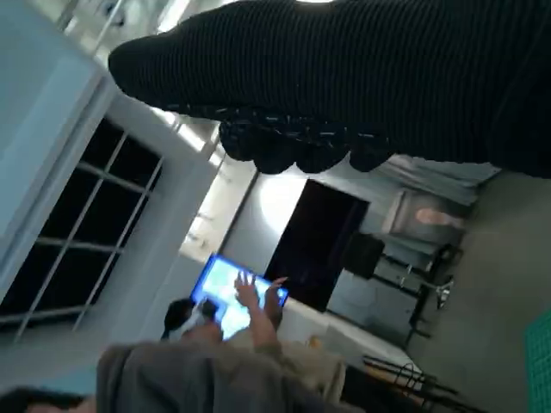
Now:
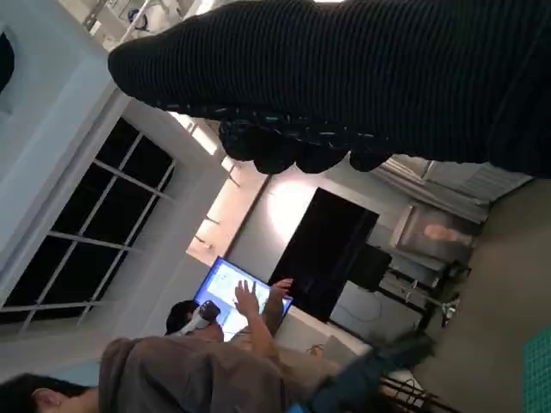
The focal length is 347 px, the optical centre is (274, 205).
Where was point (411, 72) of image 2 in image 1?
on the gripper
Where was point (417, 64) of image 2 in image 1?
on the gripper
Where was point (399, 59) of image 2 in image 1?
on the gripper
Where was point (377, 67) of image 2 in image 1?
on the gripper
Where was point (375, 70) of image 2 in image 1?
on the gripper
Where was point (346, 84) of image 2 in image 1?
on the gripper
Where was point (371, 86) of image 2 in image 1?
on the gripper
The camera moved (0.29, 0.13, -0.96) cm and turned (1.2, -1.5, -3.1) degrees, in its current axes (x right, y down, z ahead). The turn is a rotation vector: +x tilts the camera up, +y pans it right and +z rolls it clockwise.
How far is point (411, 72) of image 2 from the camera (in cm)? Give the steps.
Match in image 1: it moves with the camera, so can't triangulate
Depth ≈ 6.0 cm
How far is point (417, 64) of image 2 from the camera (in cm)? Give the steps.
Match in image 1: it moves with the camera, so can't triangulate
Depth ≈ 6.0 cm
